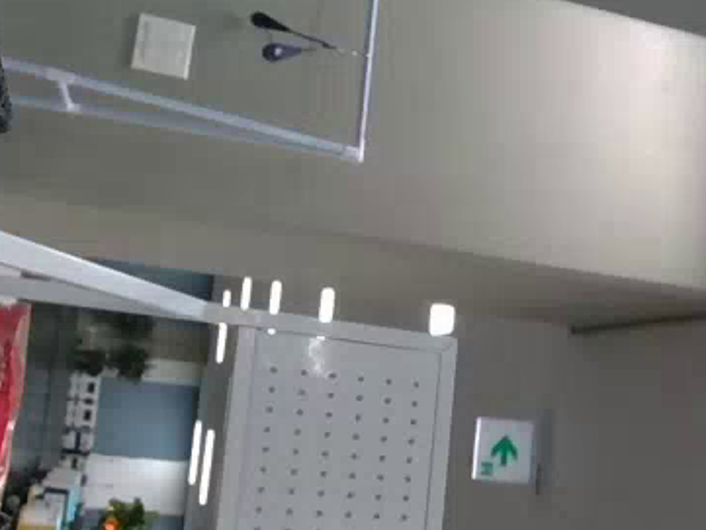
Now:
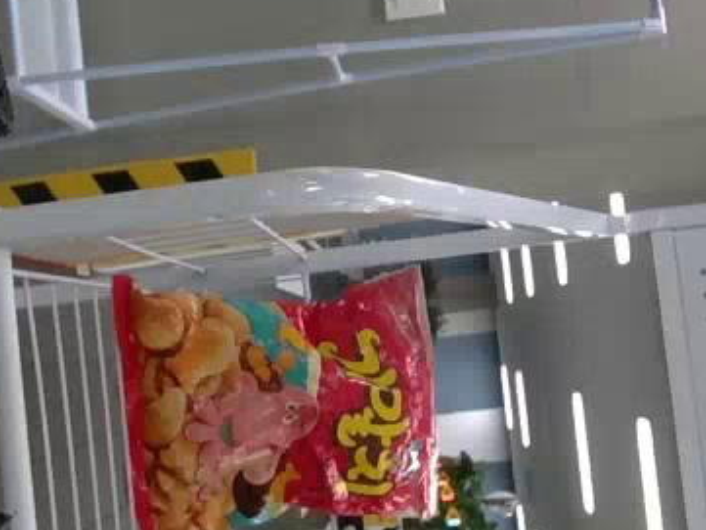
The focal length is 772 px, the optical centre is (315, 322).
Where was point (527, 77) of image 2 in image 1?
[245, 161]
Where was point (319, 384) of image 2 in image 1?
out of view
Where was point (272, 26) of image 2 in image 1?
[17, 33]
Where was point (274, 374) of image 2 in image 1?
out of view
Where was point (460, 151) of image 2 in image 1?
[169, 209]
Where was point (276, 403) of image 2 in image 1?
out of view
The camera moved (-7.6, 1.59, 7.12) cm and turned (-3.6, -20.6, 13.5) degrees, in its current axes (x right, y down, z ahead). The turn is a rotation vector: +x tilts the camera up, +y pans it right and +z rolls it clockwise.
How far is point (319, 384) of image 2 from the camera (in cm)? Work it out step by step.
In image 1: out of view, so can't triangulate
Depth: about 46.3 cm
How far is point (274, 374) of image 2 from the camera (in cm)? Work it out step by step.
In image 1: out of view, so can't triangulate
Depth: about 45.7 cm
